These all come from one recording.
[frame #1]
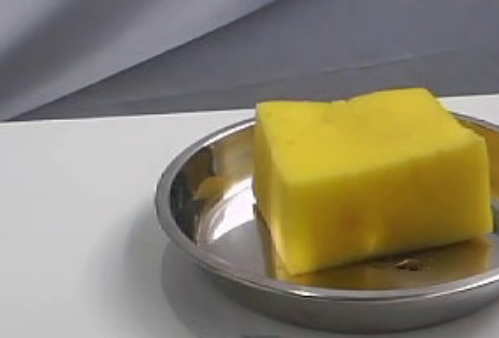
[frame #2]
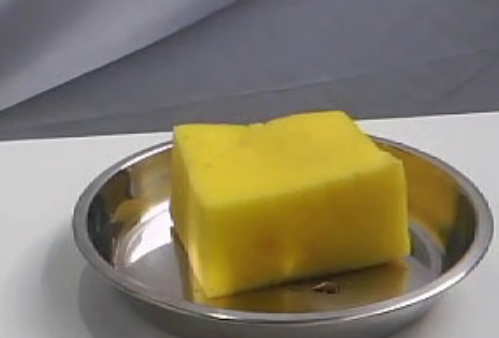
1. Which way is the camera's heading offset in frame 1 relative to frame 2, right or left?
Left
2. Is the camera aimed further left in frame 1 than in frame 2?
Yes
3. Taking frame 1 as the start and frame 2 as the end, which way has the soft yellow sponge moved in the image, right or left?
Left
